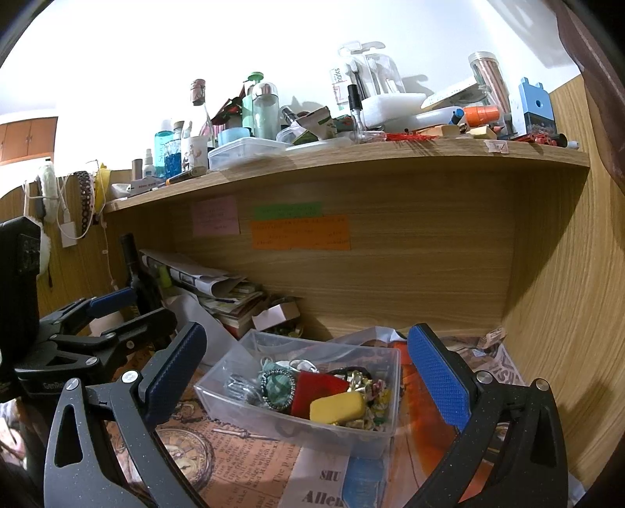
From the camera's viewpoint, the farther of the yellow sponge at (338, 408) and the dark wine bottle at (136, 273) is the dark wine bottle.
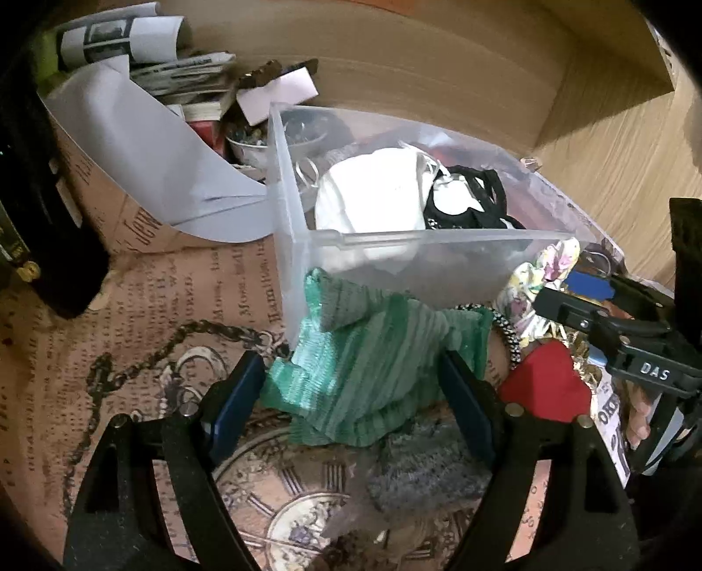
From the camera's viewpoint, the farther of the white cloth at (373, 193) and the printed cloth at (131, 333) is the white cloth.
